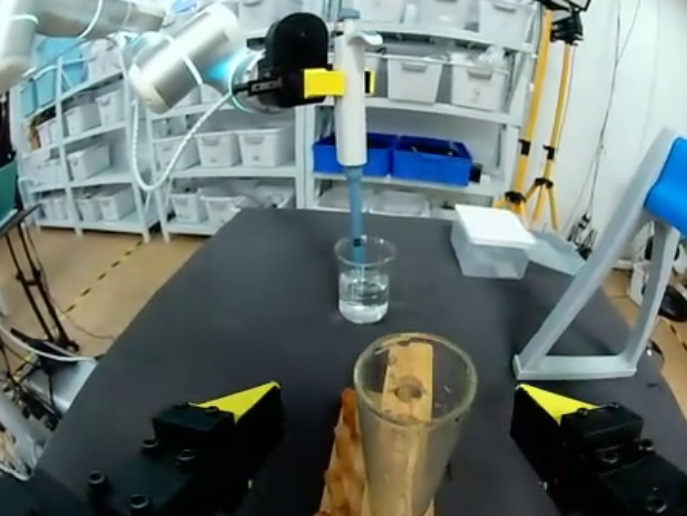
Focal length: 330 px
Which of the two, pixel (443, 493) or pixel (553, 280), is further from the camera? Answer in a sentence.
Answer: Between pixel (443, 493) and pixel (553, 280), the one lying at greater depth is pixel (553, 280).
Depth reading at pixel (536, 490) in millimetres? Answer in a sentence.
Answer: From the viewpoint of this photo, pixel (536, 490) is 174 millimeters away.
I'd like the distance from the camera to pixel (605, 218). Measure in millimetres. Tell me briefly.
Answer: Looking through the camera, pixel (605, 218) is about 1984 millimeters away.
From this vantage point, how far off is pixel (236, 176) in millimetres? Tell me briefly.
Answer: Judging by eye, pixel (236, 176) is 2210 millimeters from the camera.
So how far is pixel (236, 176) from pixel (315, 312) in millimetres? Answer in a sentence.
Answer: A string stretched from pixel (236, 176) to pixel (315, 312) would measure 2070 millimeters.
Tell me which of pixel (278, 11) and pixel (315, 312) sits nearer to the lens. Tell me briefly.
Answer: Depth-wise, of pixel (278, 11) and pixel (315, 312), the nearer is pixel (315, 312).
